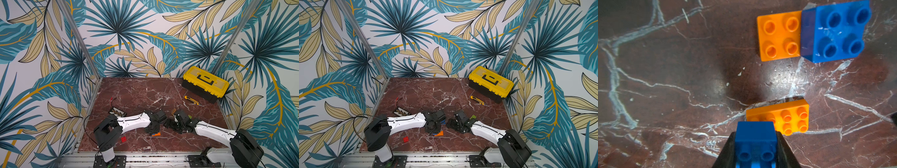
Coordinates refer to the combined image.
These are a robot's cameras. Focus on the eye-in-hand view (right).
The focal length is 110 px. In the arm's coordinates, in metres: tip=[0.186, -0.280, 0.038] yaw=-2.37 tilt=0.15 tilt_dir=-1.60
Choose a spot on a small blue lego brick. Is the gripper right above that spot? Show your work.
Small blue lego brick: pixel (755, 146)
Where the gripper would land: (755, 136)
Gap right in the image ≈ -0.001 m
Gap up in the image ≈ 0.006 m (as if seen from straight overhead; perspective puts the point's pixel below the landing spot)
Image right, in the arm's axes = (cos(yaw), sin(yaw)) = (cos(-2.37), sin(-2.37)) = (-0.717, -0.697)
Image up, in the arm's axes = (-sin(yaw), cos(yaw)) = (0.697, -0.717)
Move = gap right · image right + gap up · image up = -0.001 · (-0.717, -0.697) + 0.006 · (0.697, -0.717) = (0.005, -0.004) m
Target = tip + move = (0.186, -0.280) + (0.005, -0.004) = (0.191, -0.284) m
Distance to move = √(0.005² + (-0.004)²) = 0.006 m
Lined up (within 0.02 m)? 0.006 < 0.02, so yes
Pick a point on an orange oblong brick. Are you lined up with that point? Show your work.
Orange oblong brick: pixel (787, 117)
Where the gripper would land: (755, 136)
Gap right in the image ≈ 0.033 m
Gap up in the image ≈ 0.004 m
Image right, in the arm's axes = (cos(yaw), sin(yaw)) = (cos(-2.37), sin(-2.37)) = (-0.717, -0.697)
Image up, in the arm's axes = (-sin(yaw), cos(yaw)) = (0.697, -0.717)
Move = gap right · image right + gap up · image up = 0.033 · (-0.717, -0.697) + 0.004 · (0.697, -0.717) = (-0.021, -0.026) m
Target = tip + move = (0.186, -0.280) + (-0.021, -0.026) = (0.165, -0.306) m
Distance to move = √((-0.021)² + (-0.026)²) = 0.033 m
Lined up (within 0.02 m)? 0.033 ≥ 0.02, so no
